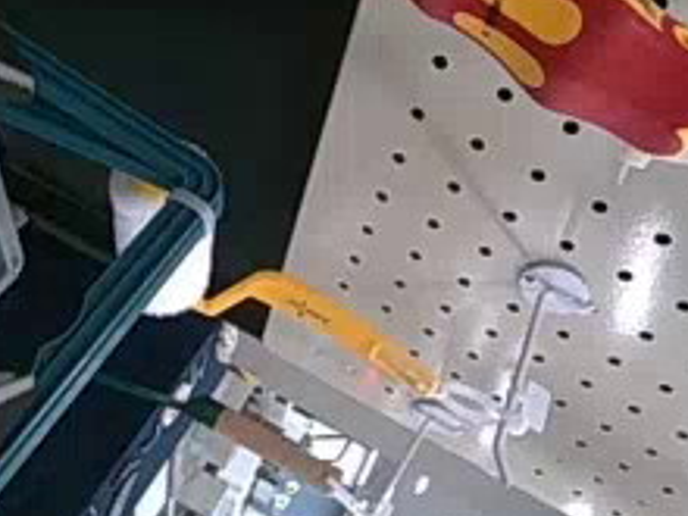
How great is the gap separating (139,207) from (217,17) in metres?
0.12

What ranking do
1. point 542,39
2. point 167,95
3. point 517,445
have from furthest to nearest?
point 517,445, point 167,95, point 542,39

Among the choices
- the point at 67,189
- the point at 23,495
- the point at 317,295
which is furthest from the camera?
the point at 23,495

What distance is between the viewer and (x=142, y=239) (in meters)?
0.20

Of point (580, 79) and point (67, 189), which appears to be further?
point (67, 189)

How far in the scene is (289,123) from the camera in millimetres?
358

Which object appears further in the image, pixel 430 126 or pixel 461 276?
pixel 461 276

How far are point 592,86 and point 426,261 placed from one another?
0.694 ft

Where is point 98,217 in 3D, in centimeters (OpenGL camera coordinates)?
(-19.3, 3.2, -52.7)

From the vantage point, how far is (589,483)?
45.0cm

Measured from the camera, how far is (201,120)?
38.7 cm

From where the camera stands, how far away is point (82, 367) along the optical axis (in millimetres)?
176

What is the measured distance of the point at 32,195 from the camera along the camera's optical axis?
52.5 cm

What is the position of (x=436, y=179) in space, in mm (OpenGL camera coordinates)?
(42, 37, -317)

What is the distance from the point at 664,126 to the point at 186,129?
301mm

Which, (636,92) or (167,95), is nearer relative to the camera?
(636,92)

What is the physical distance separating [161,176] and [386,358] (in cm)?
12.9

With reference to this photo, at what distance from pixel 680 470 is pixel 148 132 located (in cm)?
35.1

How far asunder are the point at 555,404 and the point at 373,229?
0.15 metres

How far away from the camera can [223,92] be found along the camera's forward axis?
0.36 metres

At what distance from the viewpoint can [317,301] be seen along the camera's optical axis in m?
0.29

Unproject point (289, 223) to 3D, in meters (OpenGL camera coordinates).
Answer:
(-0.035, 0.022, -0.423)

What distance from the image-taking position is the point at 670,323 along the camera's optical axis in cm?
31.8
